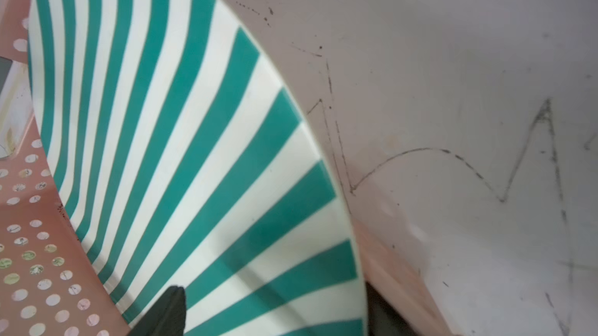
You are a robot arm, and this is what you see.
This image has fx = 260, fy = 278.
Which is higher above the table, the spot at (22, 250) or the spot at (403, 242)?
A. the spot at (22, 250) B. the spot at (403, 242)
A. the spot at (22, 250)
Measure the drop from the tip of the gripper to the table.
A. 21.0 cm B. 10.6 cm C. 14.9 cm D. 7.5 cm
D. 7.5 cm
